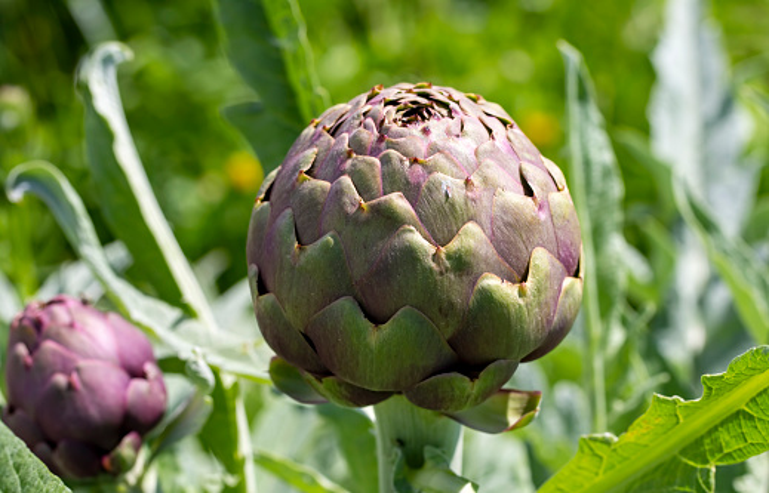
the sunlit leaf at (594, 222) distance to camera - 60.7 cm
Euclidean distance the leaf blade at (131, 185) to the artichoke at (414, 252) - 17.1 cm
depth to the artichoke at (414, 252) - 44.2 cm
